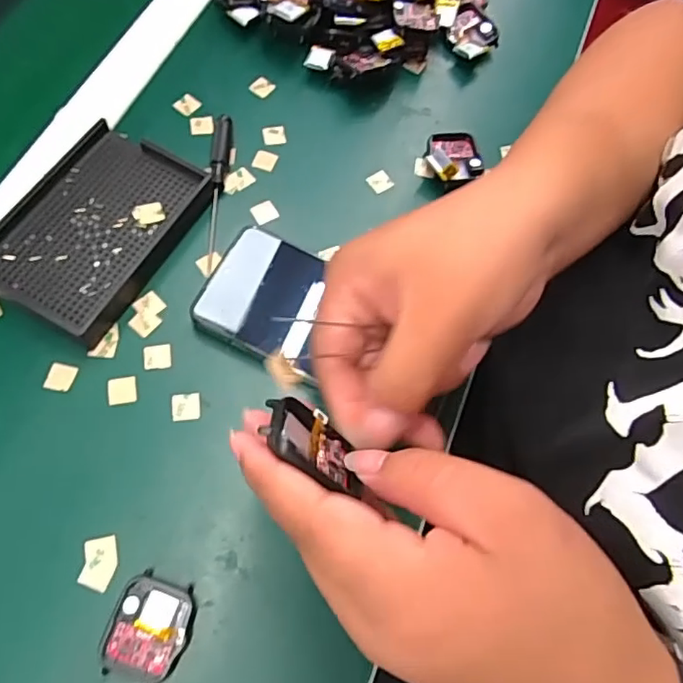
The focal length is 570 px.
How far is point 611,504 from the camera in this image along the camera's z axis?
24.9 cm

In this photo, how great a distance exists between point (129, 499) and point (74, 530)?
3.2 cm

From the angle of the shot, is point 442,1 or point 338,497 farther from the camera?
point 442,1

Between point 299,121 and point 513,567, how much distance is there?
354 mm

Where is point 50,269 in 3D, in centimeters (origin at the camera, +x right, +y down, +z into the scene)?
(-18.0, -4.4, 34.6)

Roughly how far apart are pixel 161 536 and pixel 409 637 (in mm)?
177

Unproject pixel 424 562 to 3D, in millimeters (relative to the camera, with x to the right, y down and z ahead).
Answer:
(25, 68, 180)

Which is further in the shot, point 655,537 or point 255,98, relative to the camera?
point 255,98

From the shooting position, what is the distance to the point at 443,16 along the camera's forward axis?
0.462m

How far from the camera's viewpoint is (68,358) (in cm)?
33.9

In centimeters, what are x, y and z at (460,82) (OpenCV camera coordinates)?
(9.7, -21.3, 47.4)

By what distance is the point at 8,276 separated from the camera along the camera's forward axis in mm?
339

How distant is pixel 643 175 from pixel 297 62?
0.911 ft

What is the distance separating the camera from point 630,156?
0.942 ft

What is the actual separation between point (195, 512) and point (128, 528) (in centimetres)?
3.6

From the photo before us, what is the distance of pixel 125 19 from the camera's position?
0.485 m

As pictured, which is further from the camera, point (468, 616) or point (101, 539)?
point (101, 539)

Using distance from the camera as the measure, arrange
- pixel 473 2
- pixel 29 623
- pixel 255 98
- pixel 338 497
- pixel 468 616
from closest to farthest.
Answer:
pixel 468 616 → pixel 338 497 → pixel 29 623 → pixel 255 98 → pixel 473 2

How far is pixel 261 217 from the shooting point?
15.38 inches

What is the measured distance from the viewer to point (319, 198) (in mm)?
410

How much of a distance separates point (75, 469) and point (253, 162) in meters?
0.238

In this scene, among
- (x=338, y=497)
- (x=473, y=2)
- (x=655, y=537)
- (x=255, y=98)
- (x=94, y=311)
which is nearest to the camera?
(x=338, y=497)

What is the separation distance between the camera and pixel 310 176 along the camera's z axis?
415mm
